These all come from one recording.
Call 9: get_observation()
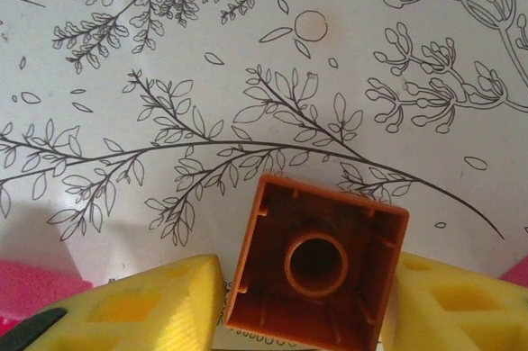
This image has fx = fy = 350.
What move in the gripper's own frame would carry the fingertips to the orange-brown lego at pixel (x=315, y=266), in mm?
right 5 millimetres, then up 7 millimetres, then back 6 millimetres

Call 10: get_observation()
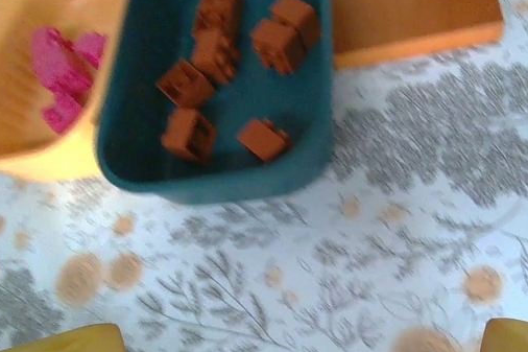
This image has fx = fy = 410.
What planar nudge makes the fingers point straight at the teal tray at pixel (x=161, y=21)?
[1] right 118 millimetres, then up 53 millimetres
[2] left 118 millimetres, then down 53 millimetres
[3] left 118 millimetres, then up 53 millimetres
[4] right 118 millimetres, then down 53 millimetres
[3] left 118 millimetres, then up 53 millimetres

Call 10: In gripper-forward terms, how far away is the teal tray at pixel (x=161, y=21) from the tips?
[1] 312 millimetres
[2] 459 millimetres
[1] 312 millimetres

